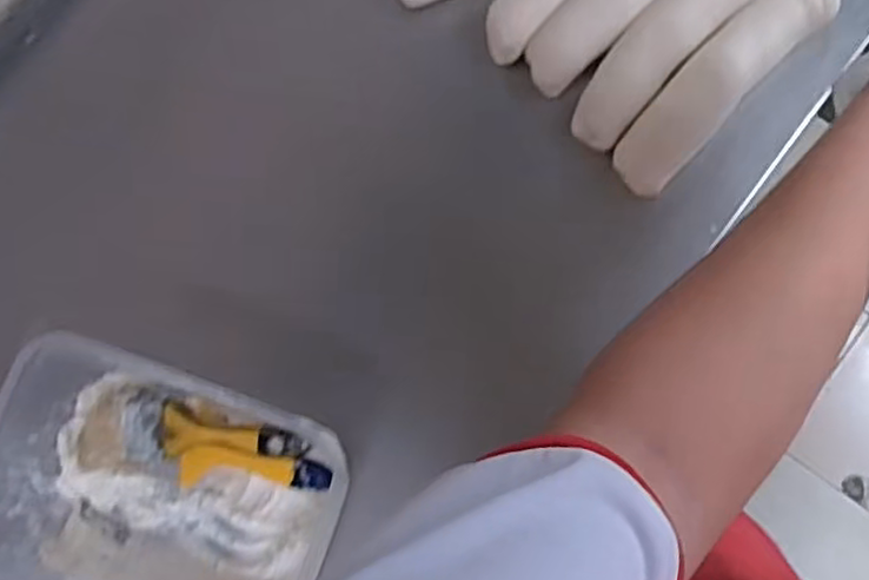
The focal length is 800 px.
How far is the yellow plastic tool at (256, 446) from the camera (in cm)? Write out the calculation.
Opposite edges: (158, 435), (331, 484)
Actual size across the view ≈ 13.8 cm
Size in the image = √((331 − 158)² + (484 − 435)²) = 180 px
Depth = focal length × actual size / size in the image = 800 × 13.8 / 180 = 61.3 cm
